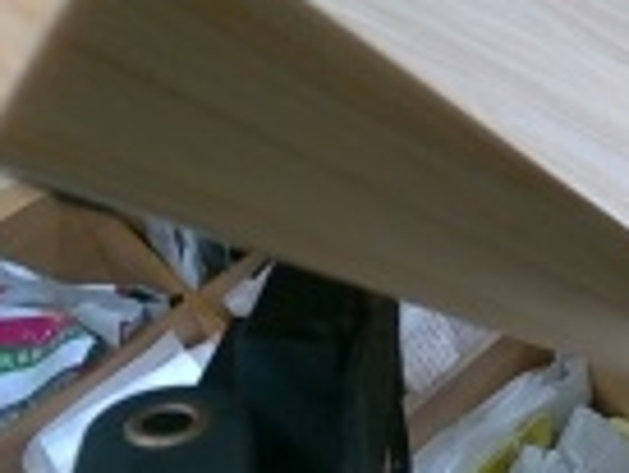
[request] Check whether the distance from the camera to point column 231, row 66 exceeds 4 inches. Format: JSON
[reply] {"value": false}
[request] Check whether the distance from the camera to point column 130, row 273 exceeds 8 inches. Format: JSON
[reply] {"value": true}
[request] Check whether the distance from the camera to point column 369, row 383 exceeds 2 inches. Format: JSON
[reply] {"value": true}
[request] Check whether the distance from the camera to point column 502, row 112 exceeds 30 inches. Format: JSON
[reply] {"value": false}
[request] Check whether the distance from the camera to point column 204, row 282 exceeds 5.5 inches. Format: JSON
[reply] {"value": true}
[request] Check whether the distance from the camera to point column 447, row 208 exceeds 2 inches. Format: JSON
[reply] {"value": true}
